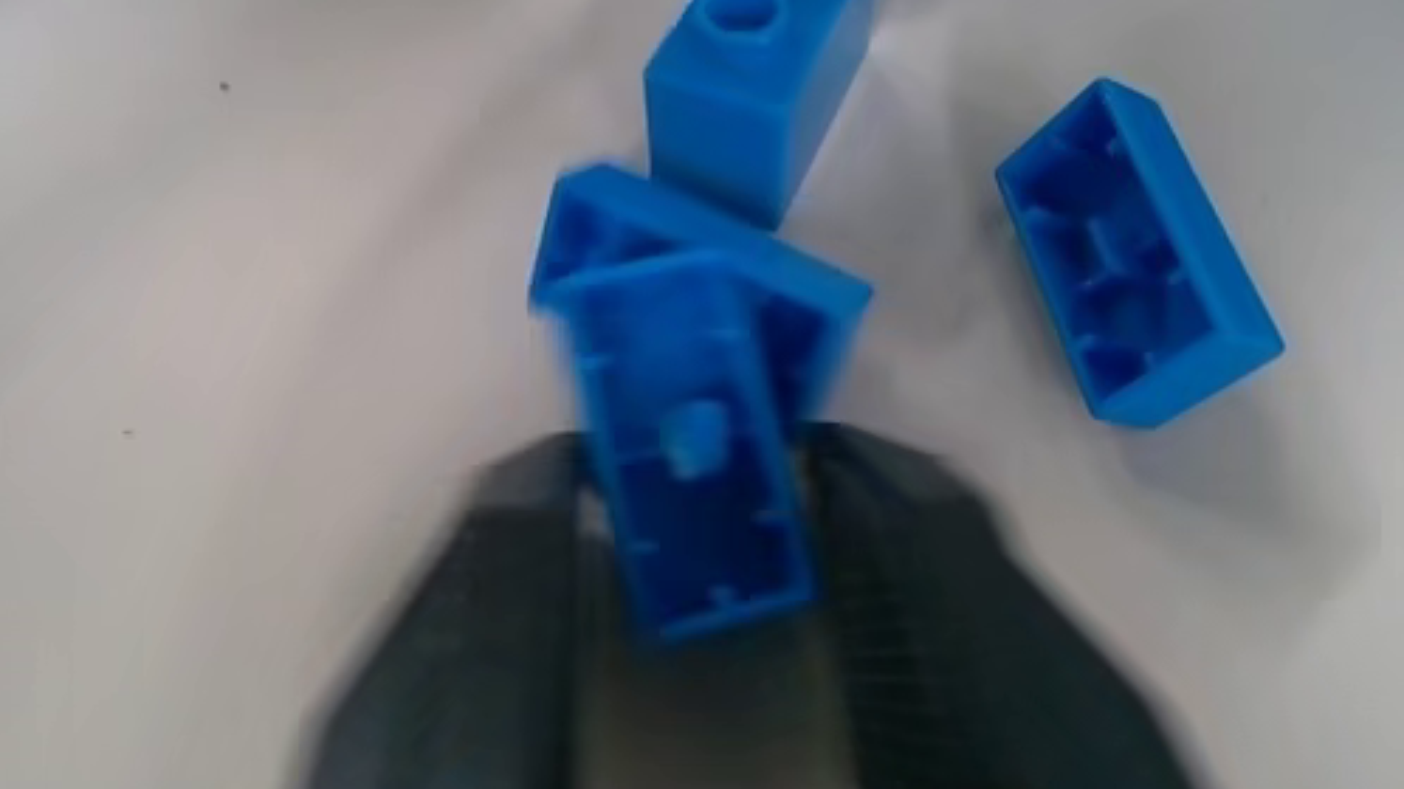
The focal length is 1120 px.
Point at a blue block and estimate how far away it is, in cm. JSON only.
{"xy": [1157, 311], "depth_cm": 10.2}
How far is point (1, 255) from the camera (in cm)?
12.5
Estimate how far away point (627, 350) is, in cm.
9.5
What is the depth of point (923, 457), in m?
0.091
